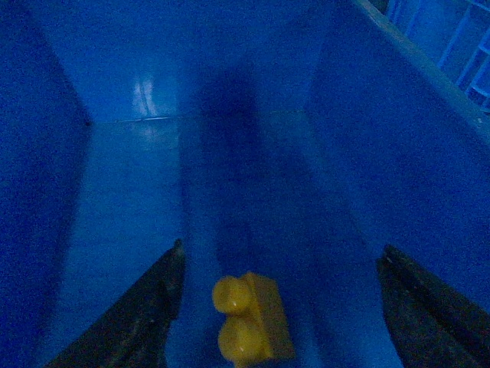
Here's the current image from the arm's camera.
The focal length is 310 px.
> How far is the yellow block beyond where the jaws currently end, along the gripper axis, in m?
roughly 0.056 m
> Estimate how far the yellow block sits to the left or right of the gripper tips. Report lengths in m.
0.006 m left
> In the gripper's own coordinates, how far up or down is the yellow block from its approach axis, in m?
0.118 m down
